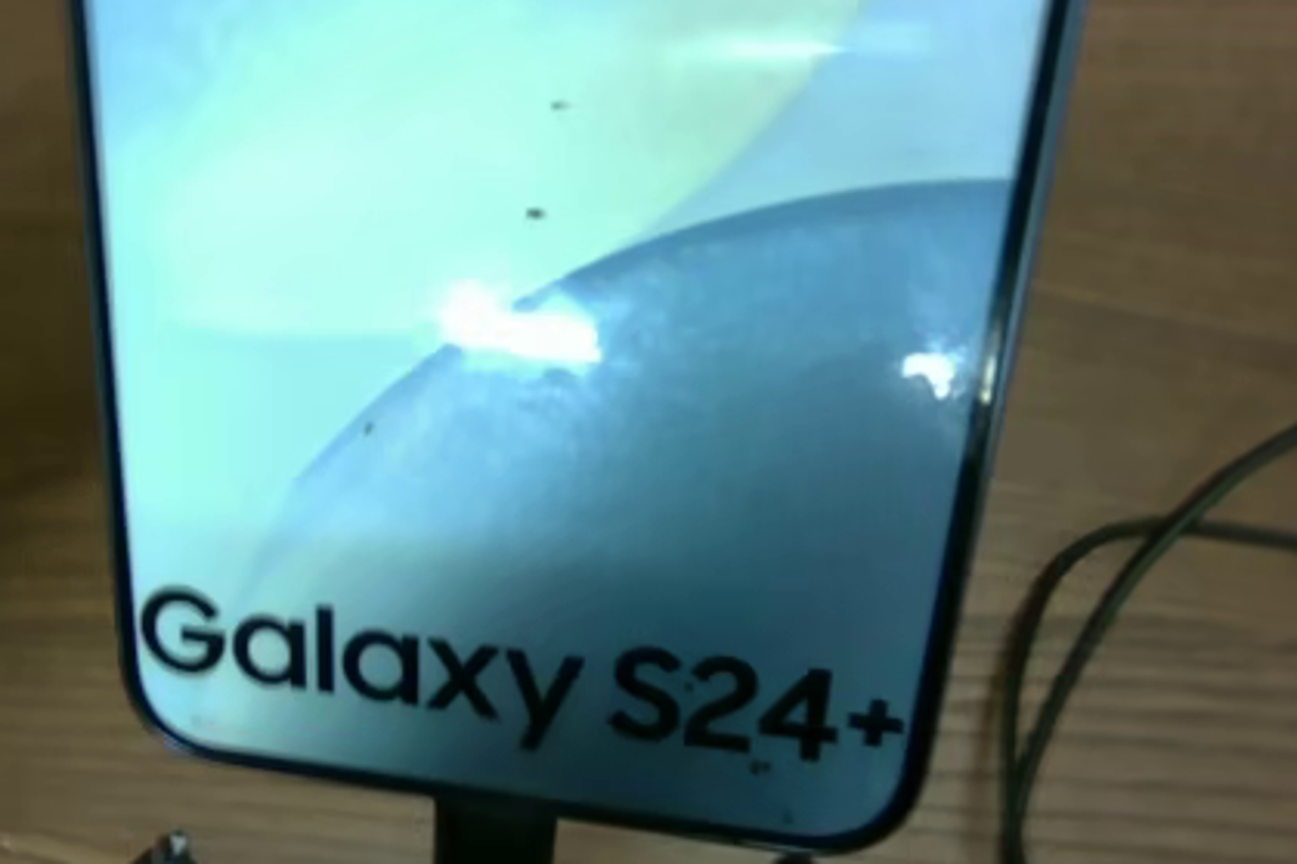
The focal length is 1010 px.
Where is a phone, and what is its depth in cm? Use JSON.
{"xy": [561, 246], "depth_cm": 7.5}
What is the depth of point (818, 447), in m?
0.08
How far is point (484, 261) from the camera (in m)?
0.08
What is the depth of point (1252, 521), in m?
0.30
